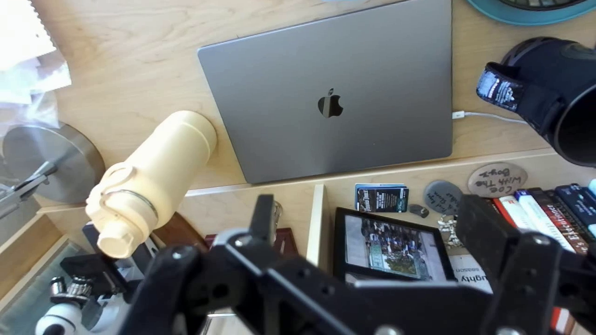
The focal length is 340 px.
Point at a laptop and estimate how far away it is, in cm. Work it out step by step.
Position in the image: (288, 102)
Endpoints: (220, 113), (451, 74)
Span in the image = sqrt((451 - 220)**2 + (113 - 74)**2) = 234 px
Physical span ~ 35.1 cm
Distance from the camera = focal length * physical span / span in the image = 340 * 35.1 / 234 = 51.0 cm
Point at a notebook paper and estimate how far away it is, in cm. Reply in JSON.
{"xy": [21, 39], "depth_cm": 49.0}
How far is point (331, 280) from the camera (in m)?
0.090
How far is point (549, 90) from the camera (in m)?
0.353
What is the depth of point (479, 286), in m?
0.590
